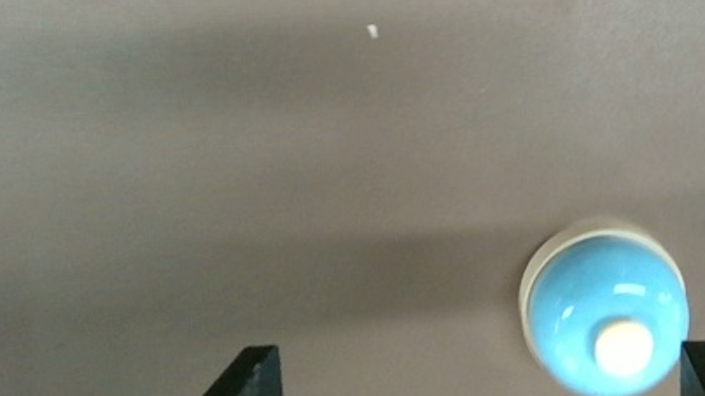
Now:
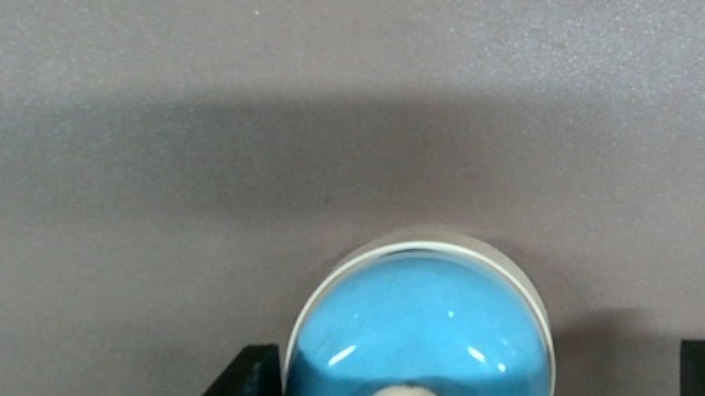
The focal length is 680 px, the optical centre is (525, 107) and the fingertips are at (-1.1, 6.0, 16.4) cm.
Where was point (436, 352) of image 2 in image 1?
[632, 299]
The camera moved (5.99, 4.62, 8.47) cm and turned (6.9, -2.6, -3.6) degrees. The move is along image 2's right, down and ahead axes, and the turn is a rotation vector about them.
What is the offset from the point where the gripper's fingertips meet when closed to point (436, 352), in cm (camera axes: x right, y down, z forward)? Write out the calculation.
In image 1: (632, 299)
Lens distortion: small
With the camera's turn undone = (632, 299) rotated by (-6.9, 2.6, 3.6) degrees = (654, 401)
Parallax in x = 654 - 436 = 218 px
Pixels from centre = 654 - 525 = 129 px
Depth = (focal length * move right - pixels from centre * move ahead) / parallax = (680 * 5.99 - 129 * 8.47) / 218 = (4073.2 - 1092.63) / 218 = 2980.57 / 218 = 13.7 cm
Right of the camera = (x - centre x) * depth / focal length = (436 - 525) * 13.7 / 680 = -1.8 cm
Down from the camera = (y - centre y) * depth / focal length = (352 - 107) * 13.7 / 680 = 4.9 cm
Offset = (right, down, depth) - fingertips = (-1.8, 4.9, 13.7) - (-1.1, 6.0, 16.4) = (-0.7, -1.1, -2.7) cm
Between the fingers? maybe
